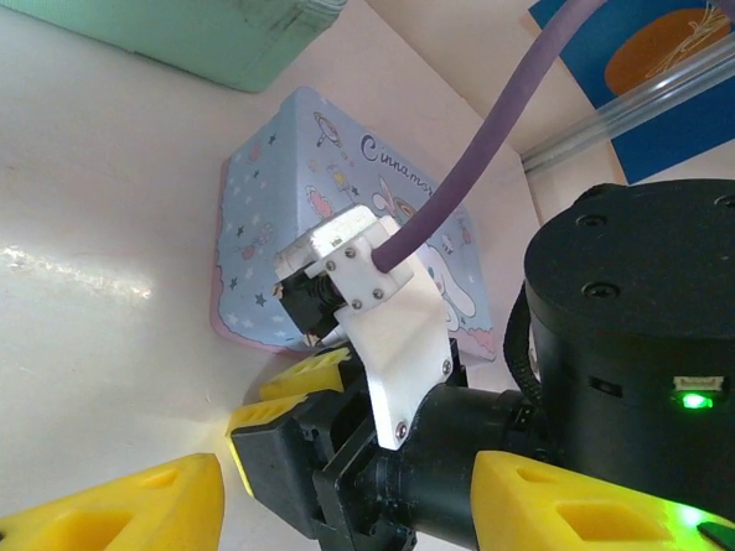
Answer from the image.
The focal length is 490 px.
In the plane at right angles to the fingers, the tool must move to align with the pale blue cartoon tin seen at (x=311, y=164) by 2 centimetres left and 3 centimetres up.
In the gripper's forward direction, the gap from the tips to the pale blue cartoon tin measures 18 centimetres.
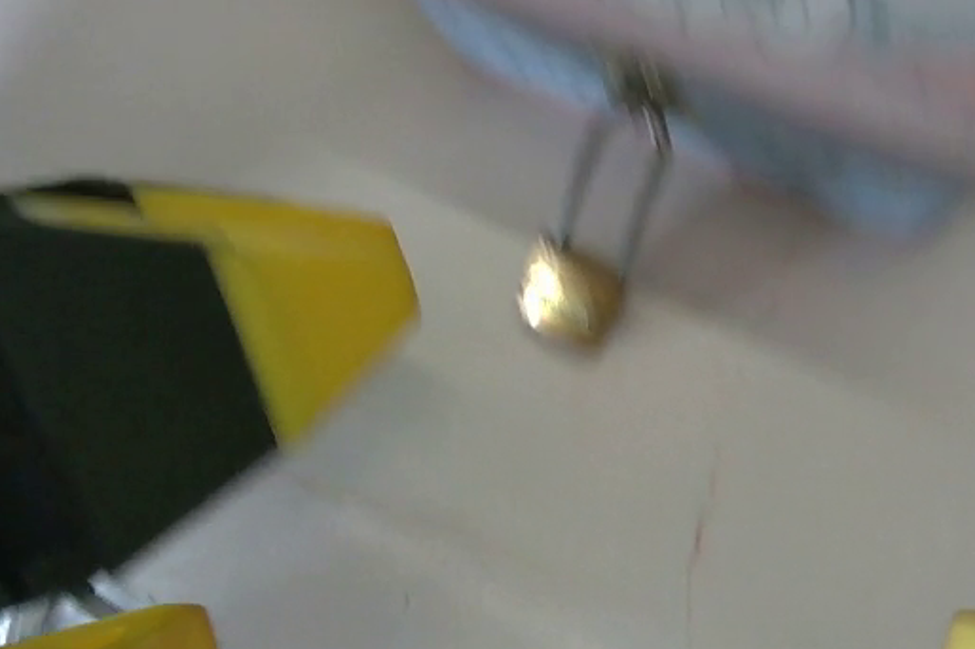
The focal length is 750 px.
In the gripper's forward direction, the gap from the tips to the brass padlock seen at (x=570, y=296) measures 14 centimetres.
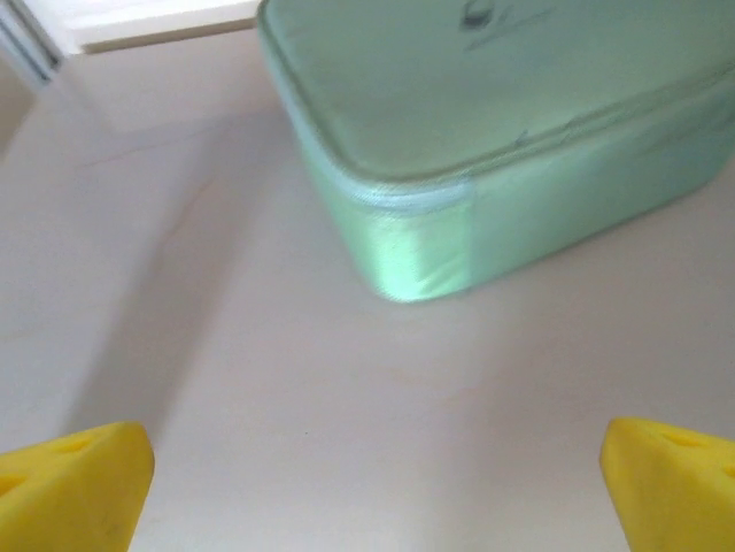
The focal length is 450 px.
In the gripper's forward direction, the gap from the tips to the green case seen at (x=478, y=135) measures 14 centimetres.
